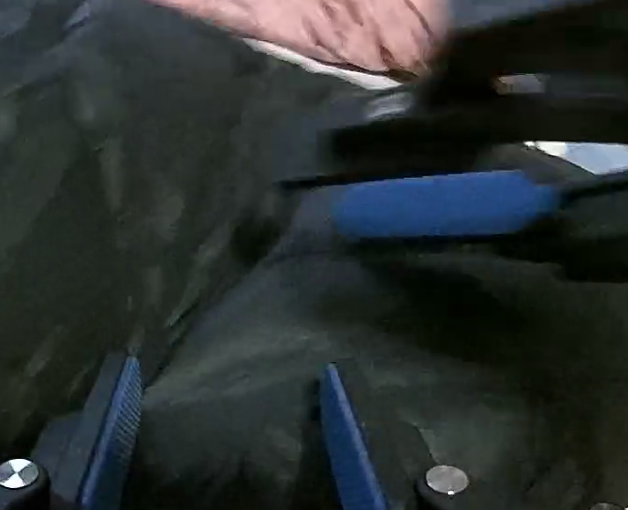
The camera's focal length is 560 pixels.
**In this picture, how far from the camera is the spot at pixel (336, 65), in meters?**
0.591 m

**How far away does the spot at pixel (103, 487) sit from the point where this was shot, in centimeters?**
7.6 cm

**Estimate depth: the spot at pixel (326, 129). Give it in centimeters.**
12.8 cm

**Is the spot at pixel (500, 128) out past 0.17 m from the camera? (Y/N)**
N

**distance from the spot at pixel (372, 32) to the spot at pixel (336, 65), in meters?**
0.058 m

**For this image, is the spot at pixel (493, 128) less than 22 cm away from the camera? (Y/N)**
Y

